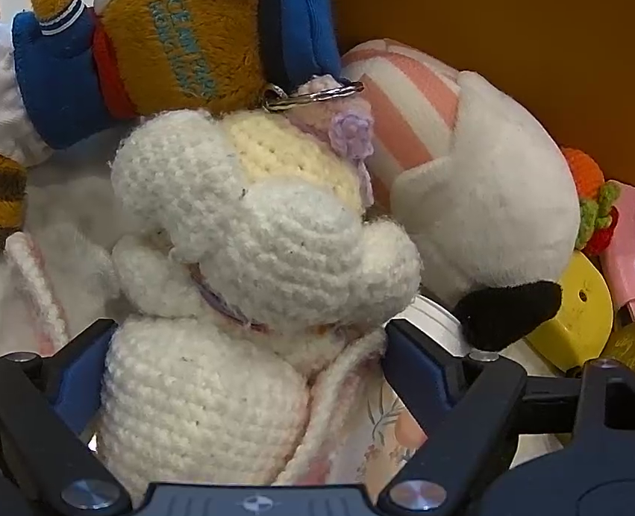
The vector from the tiger plush at (x=171, y=60) to the white plush at (x=477, y=180) has a length of 0.099 m.
The distance from the camera to the tiger plush at (x=171, y=60) is 0.143 m.
Along the camera's viewing axis, the white plush at (x=477, y=180) is 0.170 m out.
The white crochet doll at (x=254, y=254) has a depth from the camera of 0.116 m.
The distance separating the spot at (x=371, y=417) and the orange box at (x=492, y=1) is roughly 0.149 m.
